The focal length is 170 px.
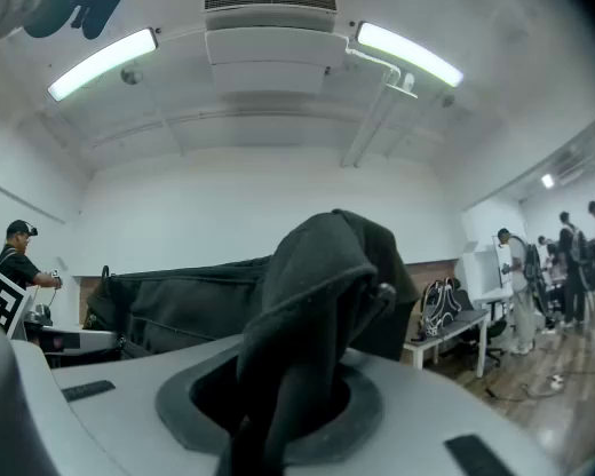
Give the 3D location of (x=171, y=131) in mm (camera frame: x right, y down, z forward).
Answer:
(-1347, -1236, 1453)

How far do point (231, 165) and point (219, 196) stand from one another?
0.427 metres

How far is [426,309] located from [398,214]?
47.33 inches

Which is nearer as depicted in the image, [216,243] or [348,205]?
[216,243]

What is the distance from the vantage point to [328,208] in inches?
74.06

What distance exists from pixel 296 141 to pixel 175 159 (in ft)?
4.983

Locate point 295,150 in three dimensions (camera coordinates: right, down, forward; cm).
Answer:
(-0.1, -108.4, 203.9)

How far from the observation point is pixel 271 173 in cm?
188.3

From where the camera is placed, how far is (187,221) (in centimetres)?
155.1

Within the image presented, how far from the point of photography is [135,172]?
5.218 ft

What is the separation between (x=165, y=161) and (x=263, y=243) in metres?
1.659

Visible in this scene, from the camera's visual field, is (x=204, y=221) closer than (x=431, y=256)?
Yes

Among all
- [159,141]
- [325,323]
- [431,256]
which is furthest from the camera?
[431,256]

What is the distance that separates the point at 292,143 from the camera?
202.5 centimetres

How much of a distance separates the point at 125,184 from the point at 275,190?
1951mm

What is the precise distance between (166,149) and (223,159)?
31.34 inches

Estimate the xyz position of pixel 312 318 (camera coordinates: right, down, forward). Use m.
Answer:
(0.007, 0.031, 0.063)

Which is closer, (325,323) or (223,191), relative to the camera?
(325,323)

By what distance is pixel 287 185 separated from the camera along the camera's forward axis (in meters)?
1.870

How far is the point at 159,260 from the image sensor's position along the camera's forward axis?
1386mm

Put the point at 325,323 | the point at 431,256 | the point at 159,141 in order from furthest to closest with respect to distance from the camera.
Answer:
the point at 431,256 → the point at 159,141 → the point at 325,323

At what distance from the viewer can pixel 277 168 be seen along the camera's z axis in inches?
75.35

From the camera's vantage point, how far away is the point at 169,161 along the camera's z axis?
1.711m
